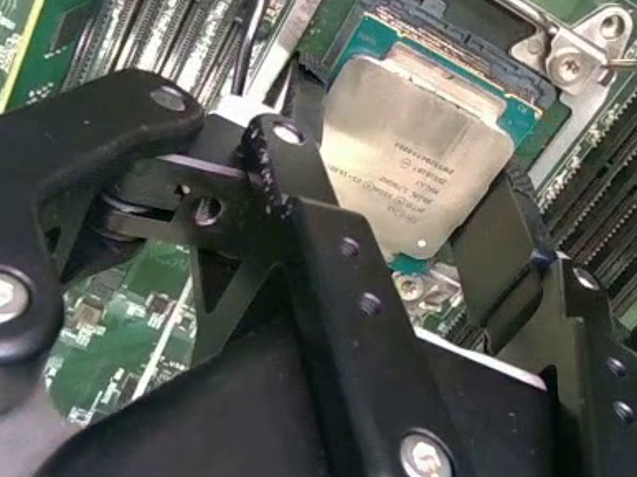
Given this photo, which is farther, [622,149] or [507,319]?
[622,149]

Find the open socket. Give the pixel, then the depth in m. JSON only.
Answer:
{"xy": [452, 28], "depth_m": 0.144}

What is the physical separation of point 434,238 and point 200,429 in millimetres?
101

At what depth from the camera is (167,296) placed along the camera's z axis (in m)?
0.19

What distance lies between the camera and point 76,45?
0.483 ft

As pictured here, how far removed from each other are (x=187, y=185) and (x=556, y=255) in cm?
7.3

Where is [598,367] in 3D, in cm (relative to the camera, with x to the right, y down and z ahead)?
(4.0, 1.8, 9.3)

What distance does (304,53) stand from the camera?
150mm

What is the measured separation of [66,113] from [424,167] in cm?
7.9

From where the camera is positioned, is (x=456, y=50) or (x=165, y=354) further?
(x=165, y=354)

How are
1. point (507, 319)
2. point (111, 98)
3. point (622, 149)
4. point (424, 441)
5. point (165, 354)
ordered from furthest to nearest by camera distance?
point (165, 354), point (622, 149), point (507, 319), point (111, 98), point (424, 441)

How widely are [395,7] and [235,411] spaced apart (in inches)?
4.11

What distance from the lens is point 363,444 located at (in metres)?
0.06

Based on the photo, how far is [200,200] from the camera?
11.0cm

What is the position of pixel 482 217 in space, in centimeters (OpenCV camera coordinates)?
(3.8, -0.5, 14.9)

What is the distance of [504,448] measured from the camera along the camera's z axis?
80mm

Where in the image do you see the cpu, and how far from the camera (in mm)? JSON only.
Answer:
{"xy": [415, 147], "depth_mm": 143}

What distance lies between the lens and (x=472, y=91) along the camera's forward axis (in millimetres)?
142

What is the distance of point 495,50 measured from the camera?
0.478 feet
